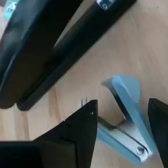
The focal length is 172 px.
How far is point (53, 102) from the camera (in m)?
0.164
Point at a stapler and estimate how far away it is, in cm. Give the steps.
Location: (53, 40)
Endpoints: (18, 2), (77, 60)
Size in the image = √((77 - 18)² + (60 - 2)²) = 83 px
True size ≈ 6.1 cm
Depth = focal length · true size / size in the image = 172 · 6.1 / 83 = 12.6 cm
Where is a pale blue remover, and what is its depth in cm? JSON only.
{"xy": [127, 114], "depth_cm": 10.3}
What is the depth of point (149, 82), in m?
0.119
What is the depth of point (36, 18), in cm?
10.6
